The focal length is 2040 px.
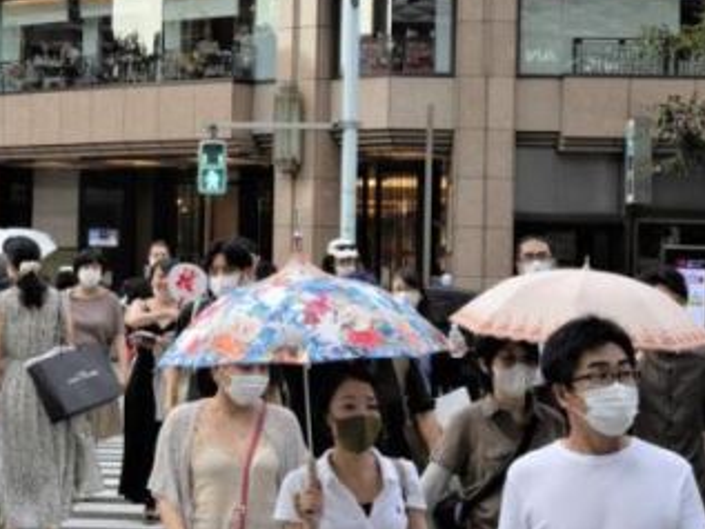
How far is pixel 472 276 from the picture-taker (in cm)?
3589

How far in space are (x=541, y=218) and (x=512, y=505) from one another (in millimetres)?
32000

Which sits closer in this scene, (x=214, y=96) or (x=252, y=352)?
(x=252, y=352)

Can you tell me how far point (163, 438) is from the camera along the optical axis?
635 centimetres

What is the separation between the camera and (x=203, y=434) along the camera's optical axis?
6.34 m

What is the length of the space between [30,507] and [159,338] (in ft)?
8.91

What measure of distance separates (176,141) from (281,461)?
108ft

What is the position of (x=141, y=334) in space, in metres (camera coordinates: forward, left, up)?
(14.27, 1.48, -0.49)

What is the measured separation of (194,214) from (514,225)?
8257 millimetres

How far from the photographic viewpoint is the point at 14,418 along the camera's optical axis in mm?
11864

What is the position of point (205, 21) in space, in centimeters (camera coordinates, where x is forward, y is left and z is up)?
(3915, 282, 468)

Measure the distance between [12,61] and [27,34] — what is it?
2.23ft

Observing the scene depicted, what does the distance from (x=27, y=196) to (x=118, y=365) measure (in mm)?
30502

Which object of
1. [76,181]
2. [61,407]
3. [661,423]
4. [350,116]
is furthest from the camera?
[76,181]

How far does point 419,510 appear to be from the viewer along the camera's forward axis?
5.99m

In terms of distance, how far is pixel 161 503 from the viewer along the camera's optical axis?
6.29 m

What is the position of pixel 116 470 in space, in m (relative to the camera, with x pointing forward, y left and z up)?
(18.85, 2.19, -1.91)

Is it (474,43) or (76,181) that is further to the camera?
(76,181)

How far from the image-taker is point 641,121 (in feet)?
112

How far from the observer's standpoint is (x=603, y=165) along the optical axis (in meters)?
36.2

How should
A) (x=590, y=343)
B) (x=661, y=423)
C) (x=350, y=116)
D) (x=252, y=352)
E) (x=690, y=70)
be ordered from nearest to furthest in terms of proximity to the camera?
1. (x=590, y=343)
2. (x=252, y=352)
3. (x=661, y=423)
4. (x=350, y=116)
5. (x=690, y=70)

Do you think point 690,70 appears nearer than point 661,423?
No

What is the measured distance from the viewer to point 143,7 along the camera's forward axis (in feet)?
131
